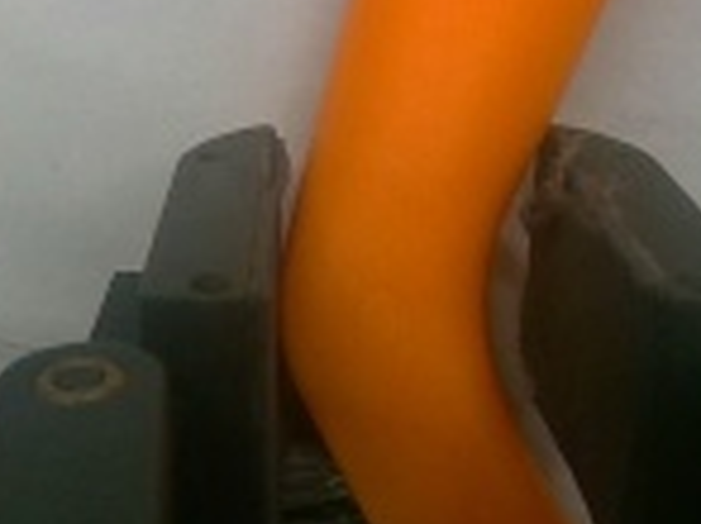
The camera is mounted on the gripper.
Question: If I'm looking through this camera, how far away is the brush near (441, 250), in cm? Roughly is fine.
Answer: 9

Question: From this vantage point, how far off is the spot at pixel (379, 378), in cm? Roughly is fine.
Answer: 9

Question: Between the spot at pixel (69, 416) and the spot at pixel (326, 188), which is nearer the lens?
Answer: spot at pixel (69, 416)

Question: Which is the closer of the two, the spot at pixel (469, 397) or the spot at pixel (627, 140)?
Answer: spot at pixel (469, 397)

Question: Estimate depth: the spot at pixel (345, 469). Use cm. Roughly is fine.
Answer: 9

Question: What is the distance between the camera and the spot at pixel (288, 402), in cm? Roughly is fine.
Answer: 9

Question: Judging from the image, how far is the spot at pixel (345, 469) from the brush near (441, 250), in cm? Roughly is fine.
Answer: 2

